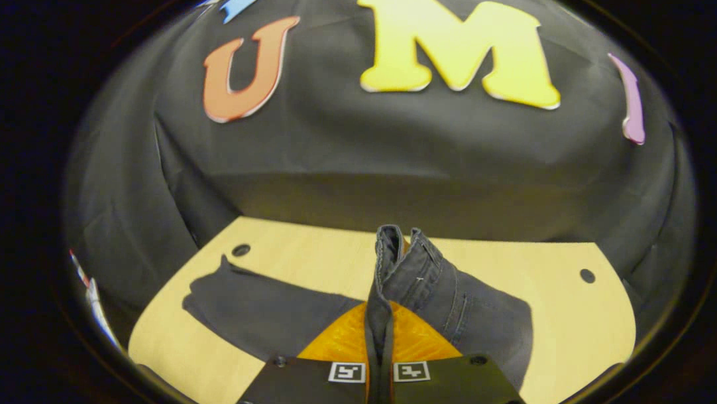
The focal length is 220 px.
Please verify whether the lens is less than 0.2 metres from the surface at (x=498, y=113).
no
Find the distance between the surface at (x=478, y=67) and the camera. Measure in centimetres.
approx. 24.8 centimetres
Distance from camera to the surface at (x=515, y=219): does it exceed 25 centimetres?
yes
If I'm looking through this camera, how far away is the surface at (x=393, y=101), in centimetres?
approx. 33.1 centimetres
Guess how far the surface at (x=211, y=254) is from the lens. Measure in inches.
approx. 18.0 inches
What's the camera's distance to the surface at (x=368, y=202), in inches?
approx. 17.8 inches
